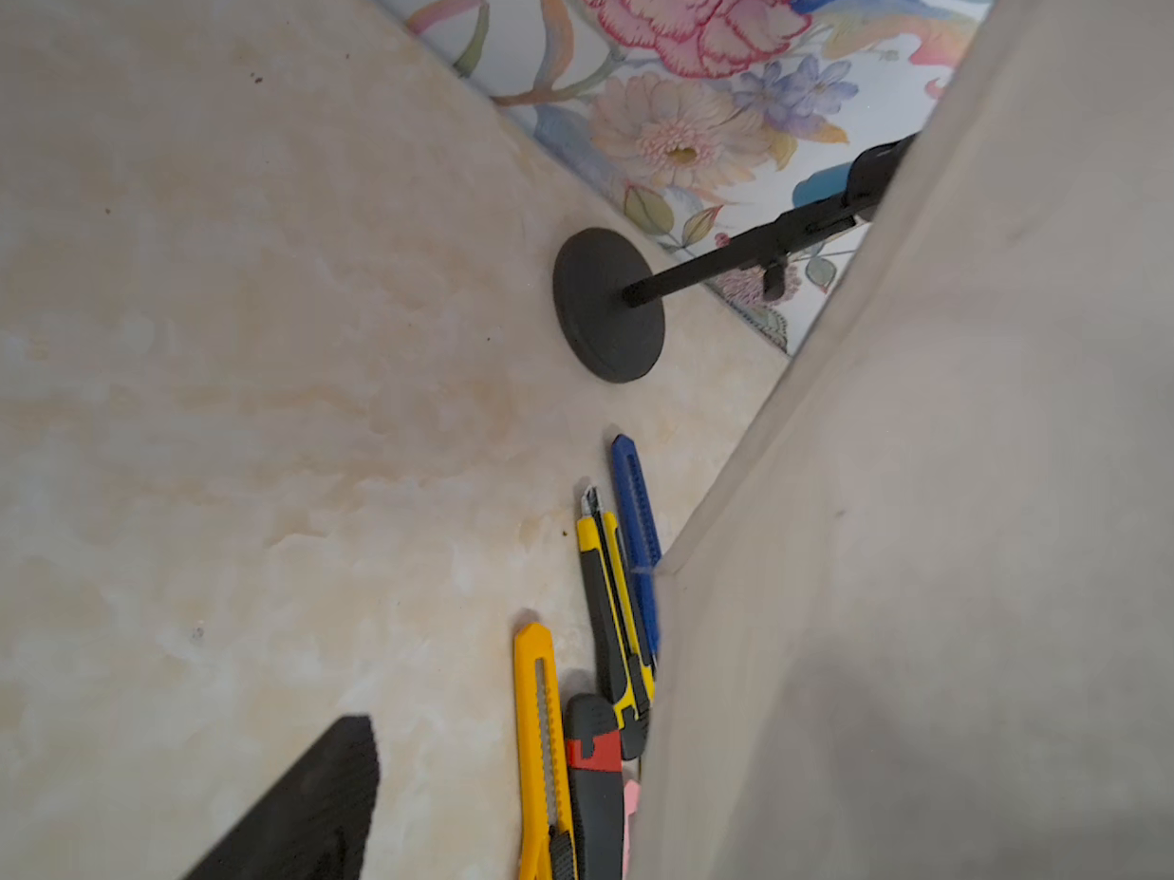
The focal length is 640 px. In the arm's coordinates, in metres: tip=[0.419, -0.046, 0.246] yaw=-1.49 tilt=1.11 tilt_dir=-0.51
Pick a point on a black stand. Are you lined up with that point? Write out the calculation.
Black stand: pixel (610, 290)
Going straight down, the gripper lands at: (156, 695)
Gap right in the picture ≈ 0.224 m
Gap up in the picture ≈ 0.246 m
Picture right, in the arm's axes = (cos(yaw), sin(yaw)) = (cos(-1.49), sin(-1.49)) = (0.081, -0.997)
Picture up, in the arm's axes = (-sin(yaw), cos(yaw)) = (0.997, 0.081)
Move = gap right · picture right + gap up · picture up = 0.224 · (0.081, -0.997) + 0.246 · (0.997, 0.081) = (0.263, -0.203) m
Target = tip + move = (0.419, -0.046) + (0.263, -0.203) = (0.682, -0.249) m
Length of the move = √(0.263² + (-0.203)²) = 0.332 m
Lined up (within 0.02 m)? 0.332 ≥ 0.02, so no
